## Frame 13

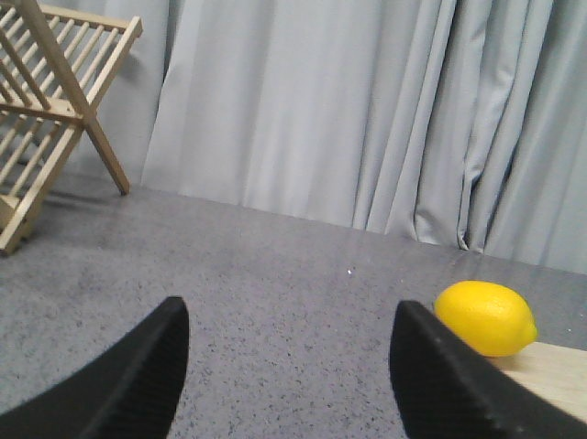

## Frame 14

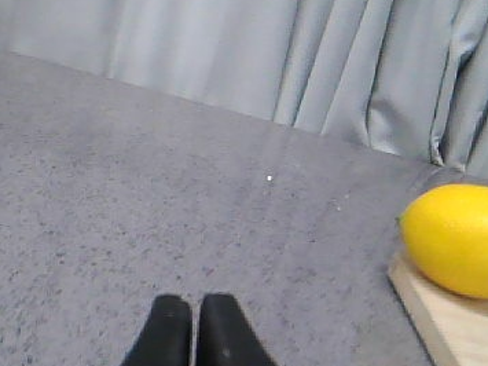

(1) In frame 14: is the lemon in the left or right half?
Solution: right
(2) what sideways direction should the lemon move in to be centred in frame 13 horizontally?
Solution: left
